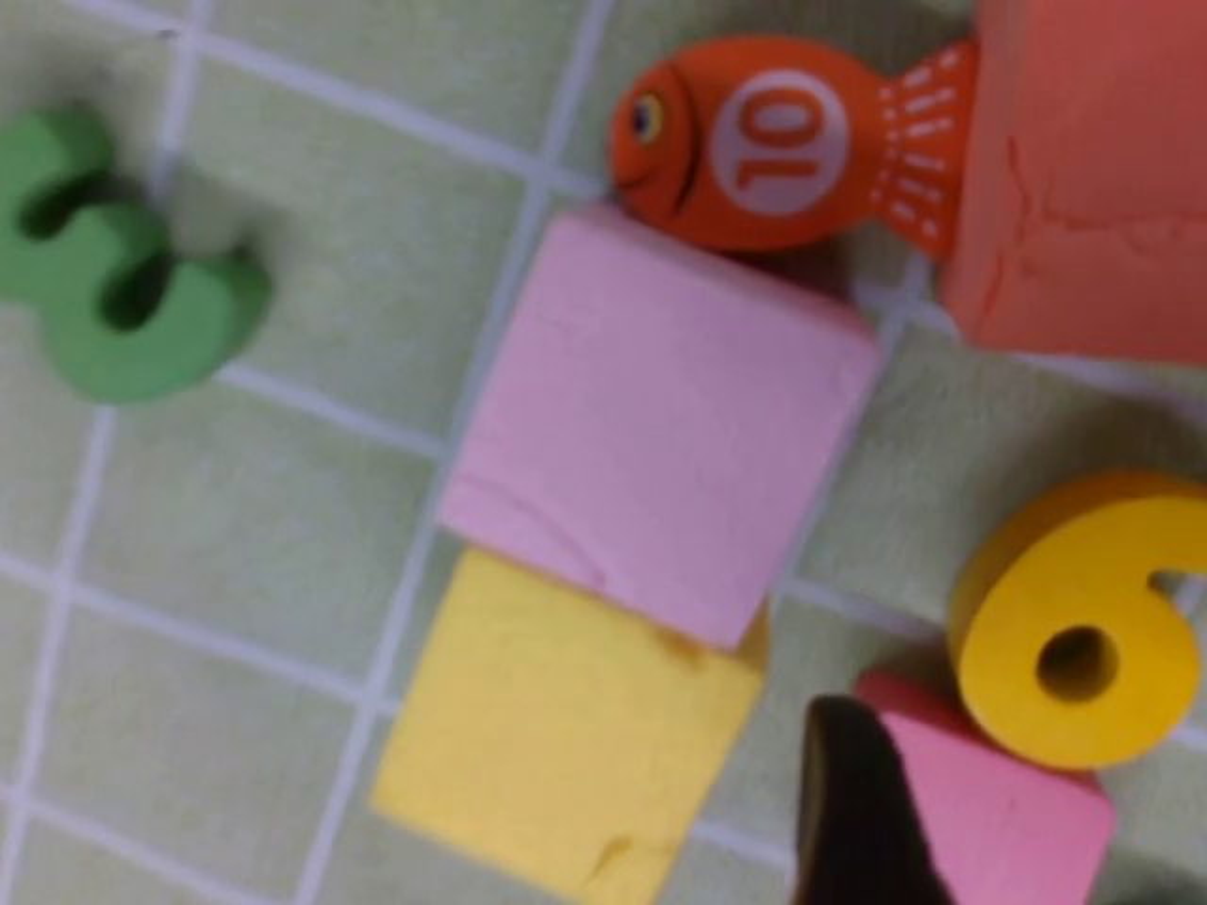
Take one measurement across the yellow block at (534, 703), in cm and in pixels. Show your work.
Physical size ≈ 3.6 cm
Edge pixels: (421, 659), (718, 774)
Apparent size = √((718 − 421)² + (774 − 659)²) = 318 px
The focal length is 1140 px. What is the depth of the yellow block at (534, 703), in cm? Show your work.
Depth = focal length × physical size ÷ apparent size = 1140 × 3.6 ÷ 318 = 12.9 cm
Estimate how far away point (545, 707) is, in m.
0.130
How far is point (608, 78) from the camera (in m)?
0.147
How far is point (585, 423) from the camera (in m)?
0.121
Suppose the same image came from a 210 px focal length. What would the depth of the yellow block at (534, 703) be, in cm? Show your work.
Depth = focal length × physical size ÷ apparent size = 210 × 3.6 ÷ 318 = 2.4 cm
